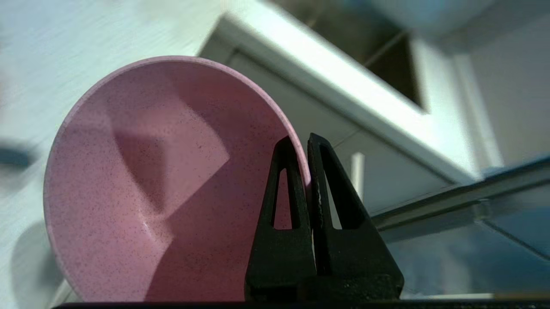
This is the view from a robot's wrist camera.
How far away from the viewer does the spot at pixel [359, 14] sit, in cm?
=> Close to 88.6 centimeters.
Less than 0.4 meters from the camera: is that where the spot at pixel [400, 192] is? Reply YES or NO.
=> NO.
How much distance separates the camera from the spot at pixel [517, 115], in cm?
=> I'd estimate 63.9 centimeters.
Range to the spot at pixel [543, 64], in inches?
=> Roughly 25.2 inches.
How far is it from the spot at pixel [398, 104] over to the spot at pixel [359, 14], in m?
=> About 0.422 meters.
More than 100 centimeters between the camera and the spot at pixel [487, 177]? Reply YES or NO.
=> NO.
